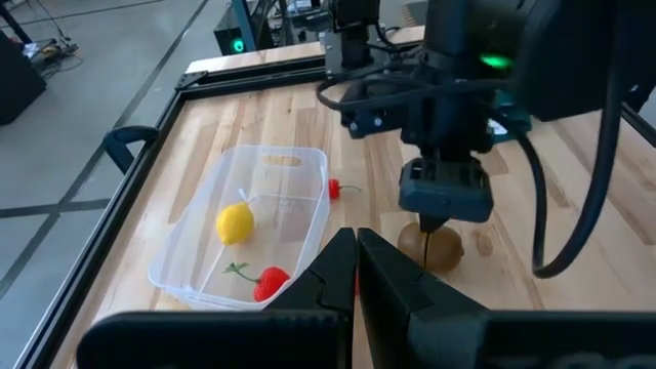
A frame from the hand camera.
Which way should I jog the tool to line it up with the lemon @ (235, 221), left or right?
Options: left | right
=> left
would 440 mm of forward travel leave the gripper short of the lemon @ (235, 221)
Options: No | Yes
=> No
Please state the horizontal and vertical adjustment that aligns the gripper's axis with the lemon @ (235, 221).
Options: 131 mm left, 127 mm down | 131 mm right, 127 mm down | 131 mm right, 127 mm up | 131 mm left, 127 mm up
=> 131 mm left, 127 mm down
